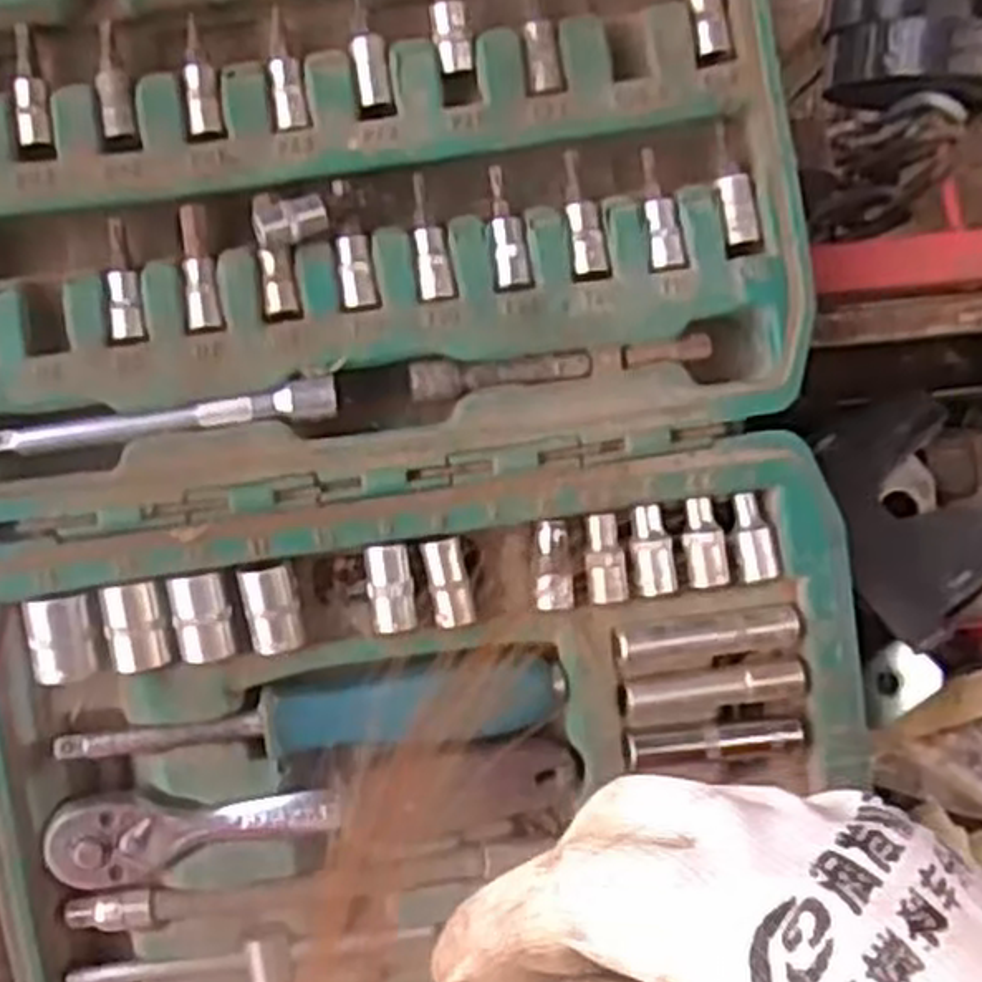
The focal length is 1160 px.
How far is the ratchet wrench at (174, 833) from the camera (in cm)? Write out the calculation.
Edges: (40, 853), (575, 778)
Actual span across the line of sight: about 15.7 cm
Span in pixels = sqrt((575 - 40)^2 + (853 - 778)^2) = 540 px
Distance = focal length * actual span / span in pixels = 1160 * 15.7 / 540 = 33.7 cm
